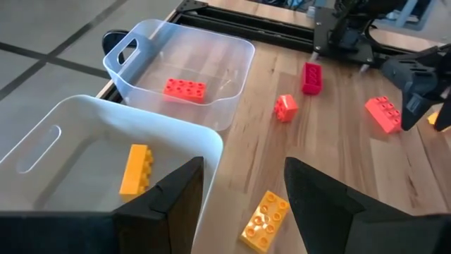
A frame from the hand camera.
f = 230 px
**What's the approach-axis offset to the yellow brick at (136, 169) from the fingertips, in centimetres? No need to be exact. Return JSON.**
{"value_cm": 14}

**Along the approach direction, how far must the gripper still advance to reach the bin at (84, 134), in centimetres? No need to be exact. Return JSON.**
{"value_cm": 18}

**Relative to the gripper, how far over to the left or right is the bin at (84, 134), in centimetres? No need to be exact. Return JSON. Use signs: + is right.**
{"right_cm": -20}

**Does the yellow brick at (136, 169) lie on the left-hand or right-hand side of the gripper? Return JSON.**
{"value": "left"}

